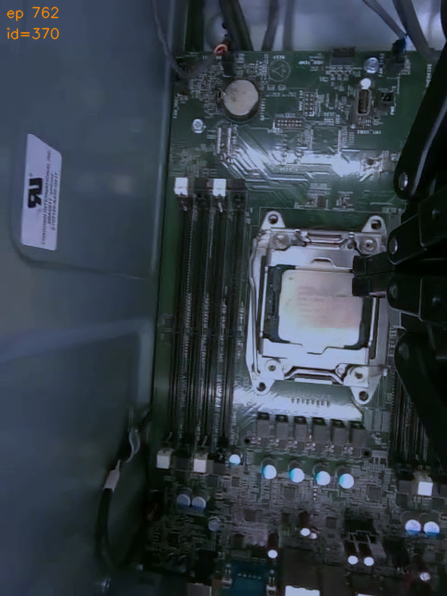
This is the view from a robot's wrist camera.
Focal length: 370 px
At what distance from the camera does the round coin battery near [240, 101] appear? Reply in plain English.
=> From the viewpoint of this photo, the round coin battery near [240, 101] is 20.3 cm away.
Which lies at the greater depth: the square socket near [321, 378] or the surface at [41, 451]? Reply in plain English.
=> For the square socket near [321, 378] versus the surface at [41, 451], the deeper object is the square socket near [321, 378].
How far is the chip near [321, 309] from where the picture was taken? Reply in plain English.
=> The distance from the camera to the chip near [321, 309] comes out to 19.7 cm.
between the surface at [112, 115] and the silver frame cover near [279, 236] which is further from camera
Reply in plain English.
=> Ranking the surface at [112, 115] and the silver frame cover near [279, 236] by depth, the farther comes out as the silver frame cover near [279, 236].
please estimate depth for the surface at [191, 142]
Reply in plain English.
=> The estimated depth of the surface at [191, 142] from the camera is 21.3 cm.
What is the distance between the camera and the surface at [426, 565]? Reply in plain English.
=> The surface at [426, 565] is at a depth of 19.6 cm.
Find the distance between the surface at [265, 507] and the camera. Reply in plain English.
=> The z-distance from the camera to the surface at [265, 507] is 20.8 cm.
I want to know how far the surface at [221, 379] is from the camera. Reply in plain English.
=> In camera coordinates, the surface at [221, 379] has a depth of 20.9 cm.
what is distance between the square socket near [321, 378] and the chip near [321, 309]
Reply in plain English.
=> The Euclidean distance from the square socket near [321, 378] to the chip near [321, 309] measures 3.8 cm.
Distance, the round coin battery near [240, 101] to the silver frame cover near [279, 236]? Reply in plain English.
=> Taking depth into account, the round coin battery near [240, 101] and the silver frame cover near [279, 236] are 7.8 cm apart.
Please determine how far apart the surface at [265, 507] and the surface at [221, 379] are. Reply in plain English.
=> A string stretched from the surface at [265, 507] to the surface at [221, 379] would measure 7.7 cm.
